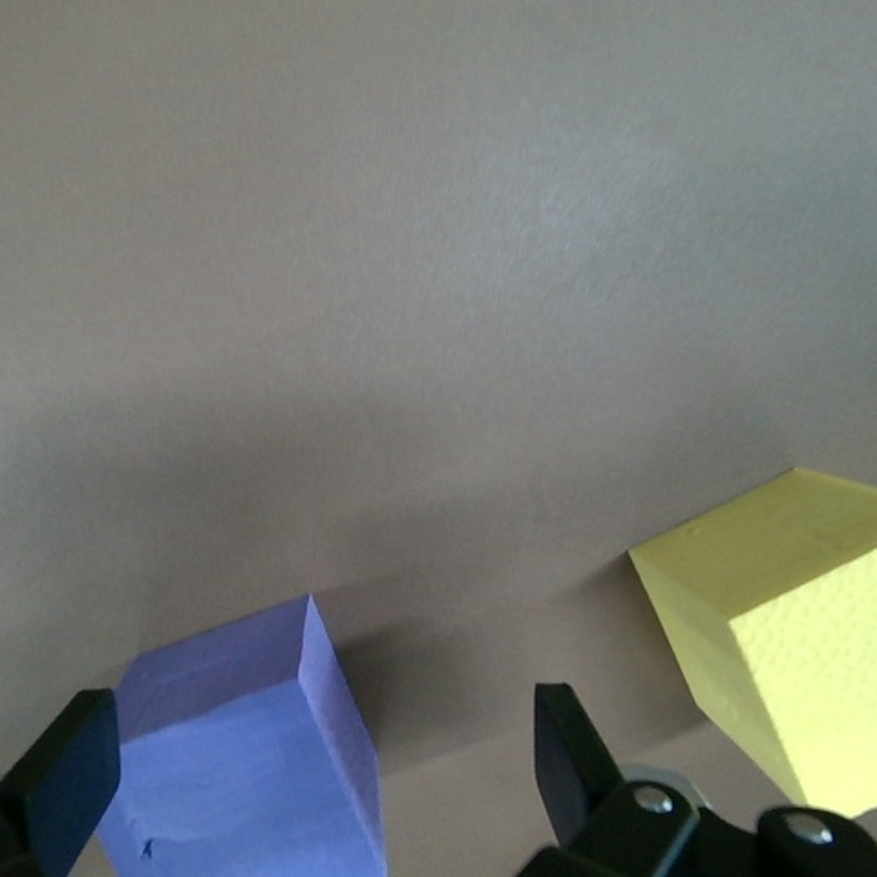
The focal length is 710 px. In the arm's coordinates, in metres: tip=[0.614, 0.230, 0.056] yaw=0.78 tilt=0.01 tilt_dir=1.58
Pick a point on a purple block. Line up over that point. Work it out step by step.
Purple block: at (249, 759)
Where the gripper would land: (335, 609)
Gap right in the image: about -0.019 m
Gap up in the image: about -0.016 m
Image right, in the arm's axes = (cos(yaw), sin(yaw)) = (cos(0.78), sin(0.78)) = (0.711, 0.703)
Image up, in the arm's axes = (-sin(yaw), cos(yaw)) = (-0.703, 0.711)
Move = gap right * image right + gap up * image up = -0.019 * (0.711, 0.703) + (-0.016) * (-0.703, 0.711) = (-0.002, -0.025) m
New position = tip + move = (0.614, 0.230) + (-0.002, -0.025) = (0.612, 0.205) m
Length of the move = sqrt((-0.002)^2 + (-0.025)^2) = 0.025 m
Lined up to begin with (within 0.02 m)? 0.025 >= 0.02, so no
